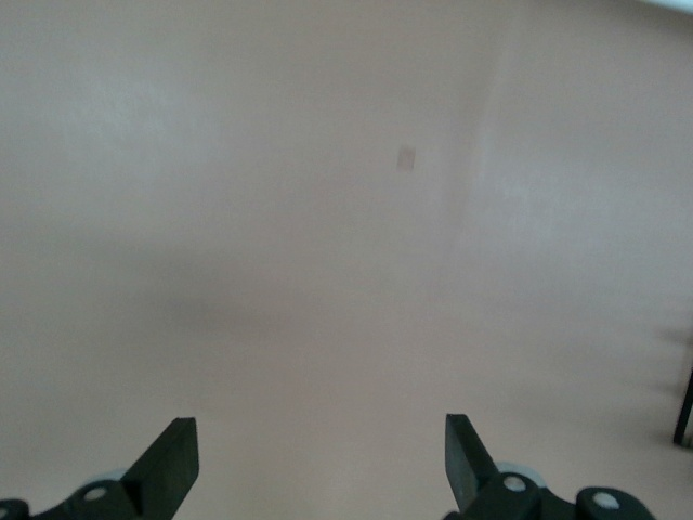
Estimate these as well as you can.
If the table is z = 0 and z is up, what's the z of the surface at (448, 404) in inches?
0.0
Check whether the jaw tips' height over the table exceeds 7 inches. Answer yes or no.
yes
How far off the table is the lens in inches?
23.2
